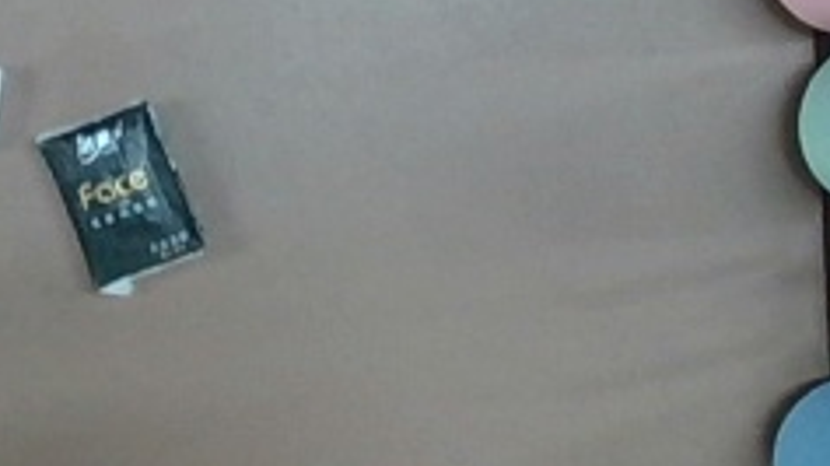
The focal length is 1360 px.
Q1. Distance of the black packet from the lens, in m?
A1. approx. 0.608m

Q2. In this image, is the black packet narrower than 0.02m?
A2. no

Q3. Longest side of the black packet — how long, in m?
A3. approx. 0.072m

